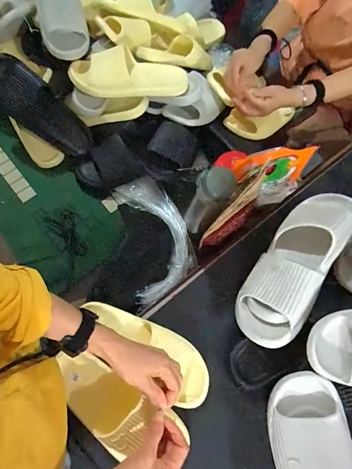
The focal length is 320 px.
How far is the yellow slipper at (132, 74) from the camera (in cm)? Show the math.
Edge pixels: (67, 73), (185, 71)
Actual span parallel to the image plane ~ 26.8 cm
Span in the image = sqrt((185 - 67)**2 + (73 - 71)**2) = 118 px
Distance = focal length * actual span / span in the image = 320 * 26.8 / 118 = 72.7 cm
